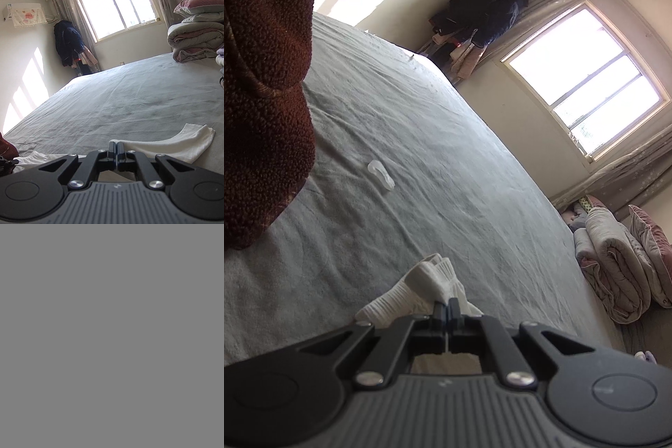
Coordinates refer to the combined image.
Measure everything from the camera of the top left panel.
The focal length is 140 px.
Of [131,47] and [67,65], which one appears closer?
[131,47]

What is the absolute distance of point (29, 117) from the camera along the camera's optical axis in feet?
3.693

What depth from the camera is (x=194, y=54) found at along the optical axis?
77.4 cm

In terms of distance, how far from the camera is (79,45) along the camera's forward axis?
230.5 cm

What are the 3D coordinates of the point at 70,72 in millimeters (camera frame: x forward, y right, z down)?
(2789, -904, -866)

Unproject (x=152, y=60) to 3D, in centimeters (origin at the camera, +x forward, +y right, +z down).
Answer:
(124.4, 40.2, -51.4)

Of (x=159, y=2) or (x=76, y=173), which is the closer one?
(x=76, y=173)

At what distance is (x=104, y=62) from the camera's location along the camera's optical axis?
107.46 inches

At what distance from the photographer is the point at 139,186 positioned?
0.176 feet

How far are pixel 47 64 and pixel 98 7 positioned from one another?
1.568 meters

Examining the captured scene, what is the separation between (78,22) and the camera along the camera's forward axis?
2.300 meters

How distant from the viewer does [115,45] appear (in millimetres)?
2459

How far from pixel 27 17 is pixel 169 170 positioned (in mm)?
2762

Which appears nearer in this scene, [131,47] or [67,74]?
[131,47]

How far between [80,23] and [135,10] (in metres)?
1.151

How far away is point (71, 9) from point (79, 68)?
137.6 cm

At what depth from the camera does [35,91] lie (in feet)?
6.537
